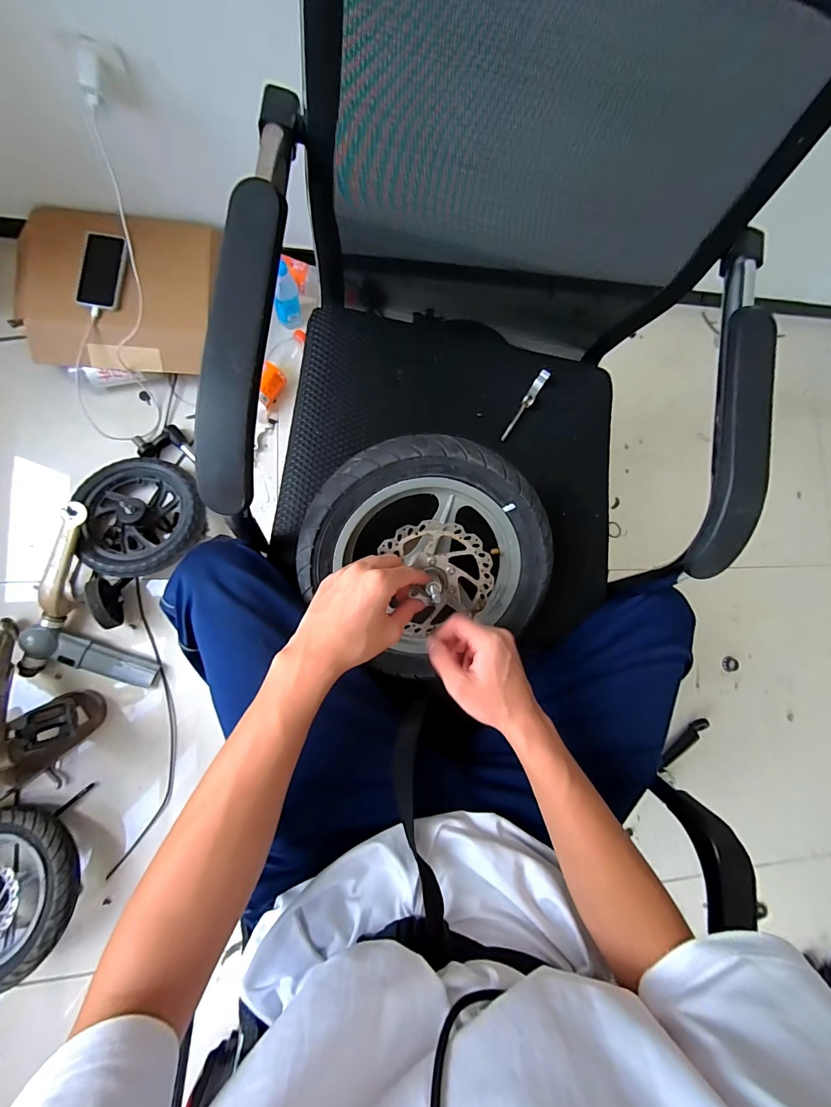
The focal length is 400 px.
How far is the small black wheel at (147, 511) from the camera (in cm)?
86.4
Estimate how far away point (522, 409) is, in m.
0.573
